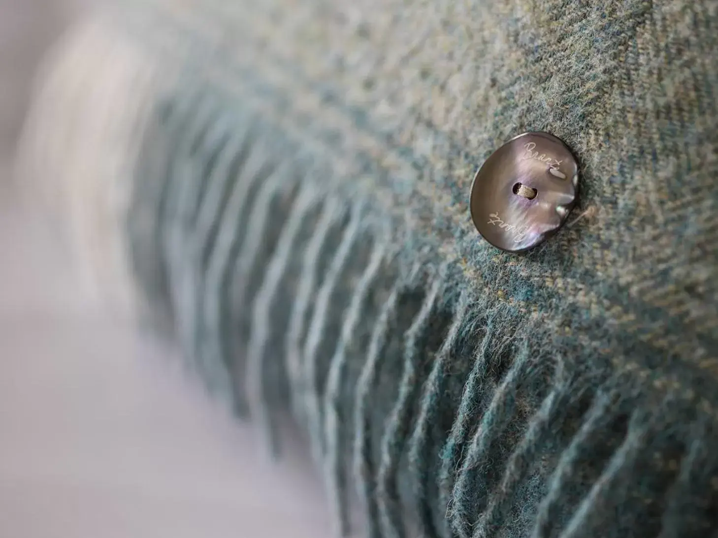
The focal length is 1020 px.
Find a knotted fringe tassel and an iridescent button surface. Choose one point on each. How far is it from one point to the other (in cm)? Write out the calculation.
Knotted fringe tassel: pixel (333, 393), depth ≈ 20.7 cm
Iridescent button surface: pixel (524, 192), depth ≈ 17.8 cm
Offset in the image plane ≈ 5.3 cm
Depth offset = 20.7 − 17.8 = 2.9 cm
Distance = √(offset in the image plane² + depth offset²) = √(5.3² + 2.9²) = 6.0 cm
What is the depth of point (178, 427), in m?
0.266
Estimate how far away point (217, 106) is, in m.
0.243
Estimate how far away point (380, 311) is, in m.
0.200
